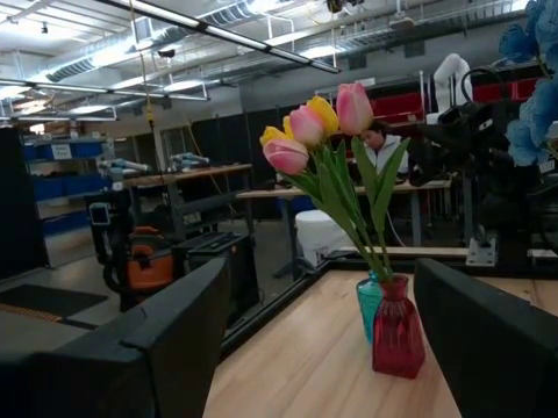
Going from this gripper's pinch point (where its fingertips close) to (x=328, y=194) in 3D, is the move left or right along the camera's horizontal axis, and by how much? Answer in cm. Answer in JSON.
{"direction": "right", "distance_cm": 3.5}

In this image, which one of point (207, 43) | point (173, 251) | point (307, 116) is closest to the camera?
point (307, 116)

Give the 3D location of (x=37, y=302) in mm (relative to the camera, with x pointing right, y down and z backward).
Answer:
(-2119, 824, -3377)

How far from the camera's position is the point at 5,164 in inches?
160.66

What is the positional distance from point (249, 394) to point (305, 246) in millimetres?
2357

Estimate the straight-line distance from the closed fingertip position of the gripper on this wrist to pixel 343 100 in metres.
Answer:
0.288

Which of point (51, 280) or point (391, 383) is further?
point (51, 280)

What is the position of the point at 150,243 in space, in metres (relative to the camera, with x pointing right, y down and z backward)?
(-0.989, 0.265, -2.951)

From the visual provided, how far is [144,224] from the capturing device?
3.721 m

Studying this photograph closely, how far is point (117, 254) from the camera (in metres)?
3.015

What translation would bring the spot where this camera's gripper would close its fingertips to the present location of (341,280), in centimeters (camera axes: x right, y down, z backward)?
(11.1, 12.5, -65.0)

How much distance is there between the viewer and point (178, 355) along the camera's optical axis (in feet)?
0.224

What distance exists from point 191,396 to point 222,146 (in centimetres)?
502.3

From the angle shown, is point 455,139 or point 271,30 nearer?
point 455,139

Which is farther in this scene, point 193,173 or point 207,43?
point 207,43

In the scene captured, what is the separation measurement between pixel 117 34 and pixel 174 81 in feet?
2.847

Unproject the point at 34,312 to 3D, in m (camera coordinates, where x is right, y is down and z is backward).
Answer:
(-2.002, 0.853, -3.145)

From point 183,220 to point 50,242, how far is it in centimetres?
187.1

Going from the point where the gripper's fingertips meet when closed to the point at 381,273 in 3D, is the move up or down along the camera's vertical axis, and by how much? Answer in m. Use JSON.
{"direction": "down", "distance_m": 0.053}

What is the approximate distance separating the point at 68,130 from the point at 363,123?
5.813m

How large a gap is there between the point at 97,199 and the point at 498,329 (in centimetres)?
414.7

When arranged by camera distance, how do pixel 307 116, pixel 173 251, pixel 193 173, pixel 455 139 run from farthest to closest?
pixel 193 173 > pixel 173 251 > pixel 455 139 > pixel 307 116

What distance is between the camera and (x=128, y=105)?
5347 mm

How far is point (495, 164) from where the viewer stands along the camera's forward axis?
0.577 metres

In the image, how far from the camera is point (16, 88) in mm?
5259

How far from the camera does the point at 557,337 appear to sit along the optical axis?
0.061 meters

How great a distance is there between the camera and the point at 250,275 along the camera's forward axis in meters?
2.736
